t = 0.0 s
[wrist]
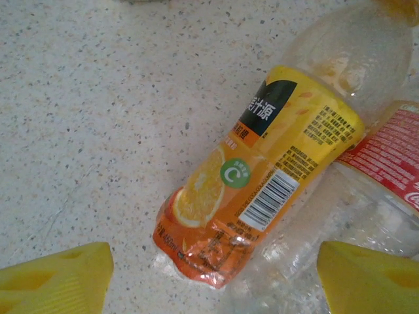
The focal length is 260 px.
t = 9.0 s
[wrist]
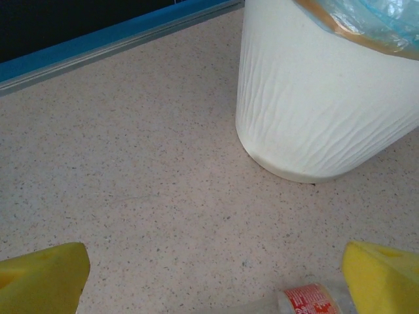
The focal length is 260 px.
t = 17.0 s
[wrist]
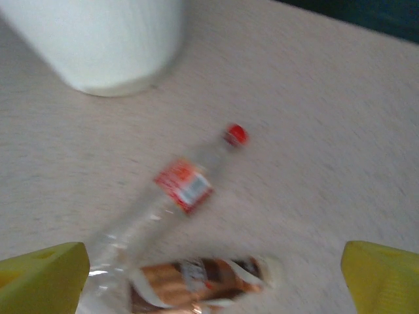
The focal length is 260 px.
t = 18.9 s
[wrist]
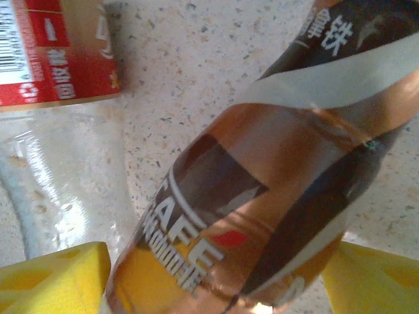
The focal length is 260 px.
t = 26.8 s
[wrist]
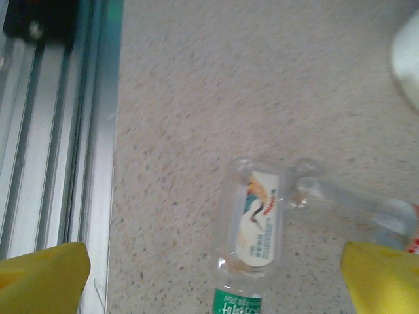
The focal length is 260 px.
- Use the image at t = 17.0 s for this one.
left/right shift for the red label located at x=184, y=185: 3.1 centimetres left.
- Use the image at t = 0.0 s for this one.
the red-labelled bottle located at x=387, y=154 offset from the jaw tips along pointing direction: 4.5 centimetres.
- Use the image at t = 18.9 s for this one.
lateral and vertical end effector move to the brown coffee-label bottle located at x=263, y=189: 1.1 centimetres right and 3.9 centimetres up.
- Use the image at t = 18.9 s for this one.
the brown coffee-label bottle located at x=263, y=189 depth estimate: 6.0 centimetres.
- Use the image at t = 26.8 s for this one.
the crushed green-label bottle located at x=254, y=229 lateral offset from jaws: 3.4 centimetres right.
